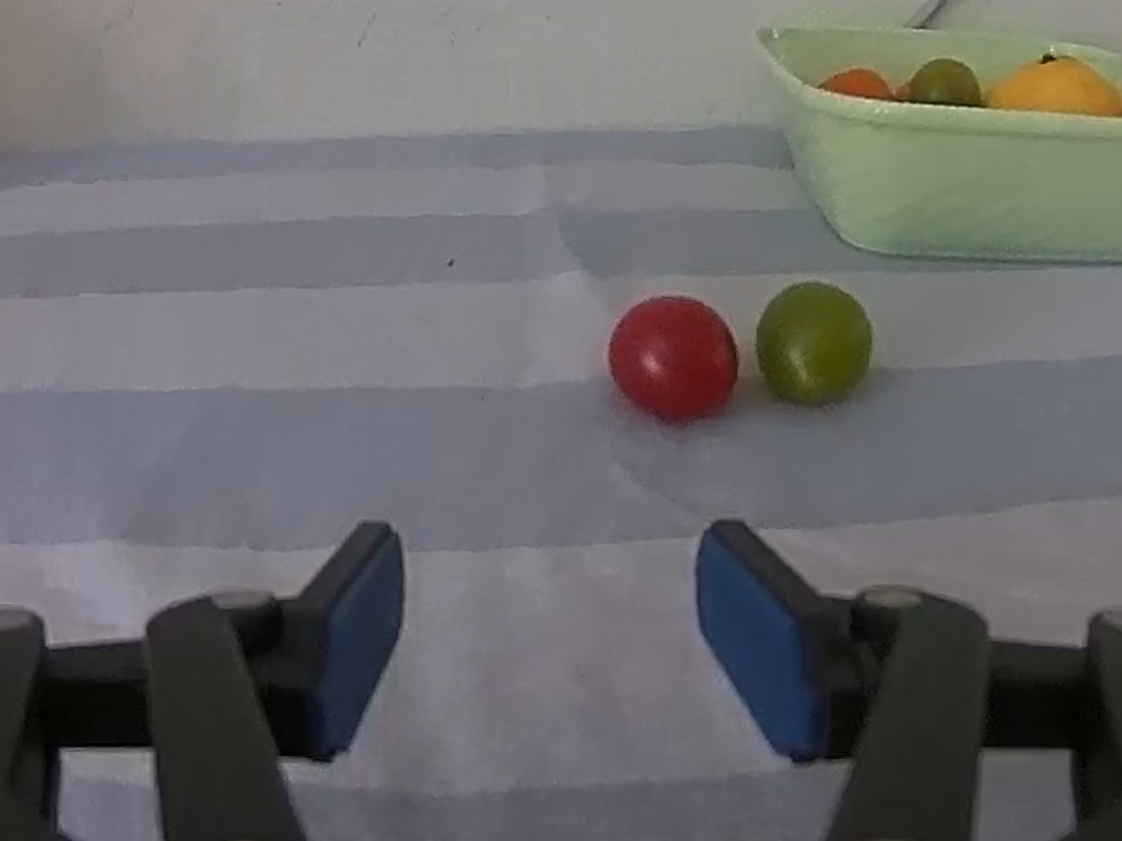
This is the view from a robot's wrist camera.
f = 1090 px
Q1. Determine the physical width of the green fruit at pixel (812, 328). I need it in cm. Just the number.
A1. 2.8

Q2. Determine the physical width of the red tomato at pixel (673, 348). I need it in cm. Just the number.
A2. 2.9

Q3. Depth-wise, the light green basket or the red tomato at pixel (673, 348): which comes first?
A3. red tomato

